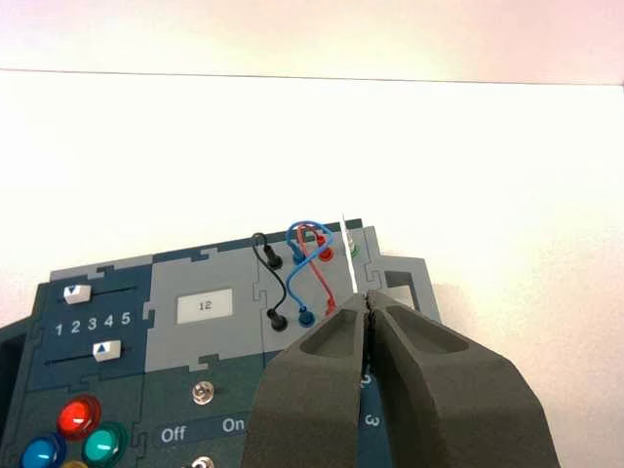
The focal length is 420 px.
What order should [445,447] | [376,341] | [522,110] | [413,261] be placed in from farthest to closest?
[522,110]
[413,261]
[376,341]
[445,447]

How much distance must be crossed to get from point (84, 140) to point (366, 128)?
0.395m

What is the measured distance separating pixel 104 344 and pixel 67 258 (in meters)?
0.210

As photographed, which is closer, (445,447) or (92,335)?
(445,447)

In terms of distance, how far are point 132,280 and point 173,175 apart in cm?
19.8

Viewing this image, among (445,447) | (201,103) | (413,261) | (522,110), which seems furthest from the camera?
(201,103)

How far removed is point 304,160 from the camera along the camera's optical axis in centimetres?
53.7

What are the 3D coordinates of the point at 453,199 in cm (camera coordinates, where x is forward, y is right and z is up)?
(48.0, 16.9, 4.1)

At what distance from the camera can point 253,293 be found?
1.211ft

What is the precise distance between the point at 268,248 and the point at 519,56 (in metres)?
0.429

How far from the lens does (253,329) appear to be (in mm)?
353

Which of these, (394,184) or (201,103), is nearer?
(394,184)

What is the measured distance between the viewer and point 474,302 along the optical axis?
419 mm

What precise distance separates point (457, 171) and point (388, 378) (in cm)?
43.4

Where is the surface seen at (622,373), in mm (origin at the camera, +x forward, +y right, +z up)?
(366, 292, -132)

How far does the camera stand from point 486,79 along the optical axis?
22.16 inches

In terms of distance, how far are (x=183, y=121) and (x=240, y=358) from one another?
38.6 centimetres

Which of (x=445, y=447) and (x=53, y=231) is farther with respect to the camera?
(x=53, y=231)

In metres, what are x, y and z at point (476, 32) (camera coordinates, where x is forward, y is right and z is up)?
(0.507, 0.209, 0.256)

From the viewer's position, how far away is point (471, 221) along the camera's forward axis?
0.463 m

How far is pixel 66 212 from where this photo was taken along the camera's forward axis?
546 millimetres

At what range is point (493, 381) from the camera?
0.240 ft

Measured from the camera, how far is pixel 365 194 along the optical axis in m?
0.500
